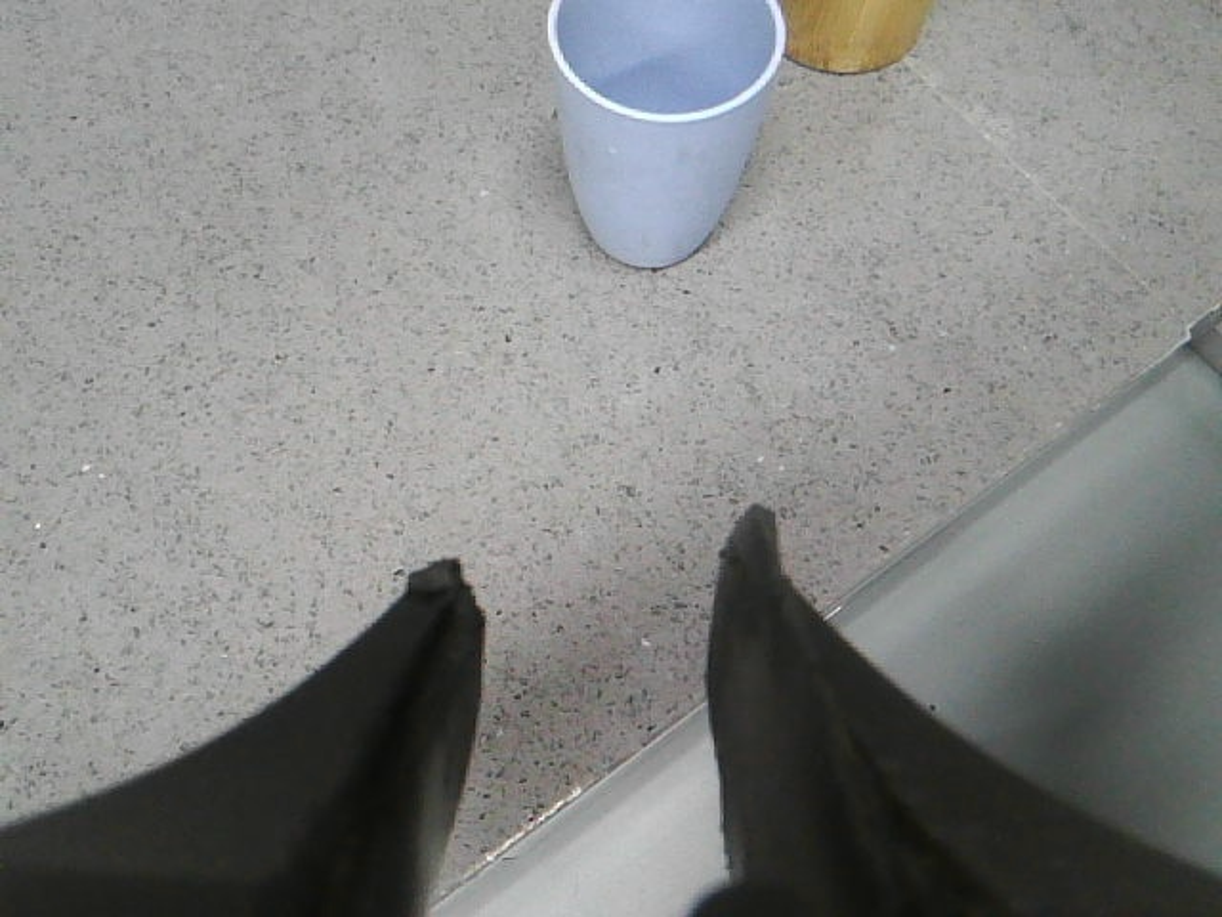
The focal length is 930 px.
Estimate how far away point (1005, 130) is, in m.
0.428
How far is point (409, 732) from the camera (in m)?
0.086
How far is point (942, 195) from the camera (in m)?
0.413
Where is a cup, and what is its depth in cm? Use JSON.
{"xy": [663, 81], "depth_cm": 36.8}
